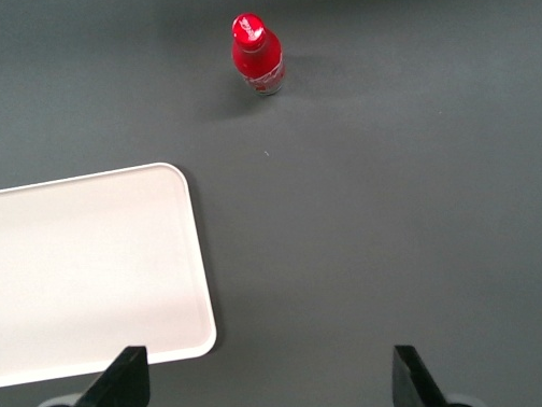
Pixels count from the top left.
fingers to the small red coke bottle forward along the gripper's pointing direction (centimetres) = 24.9
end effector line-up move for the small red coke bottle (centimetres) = left: 2.3; up: 17.1
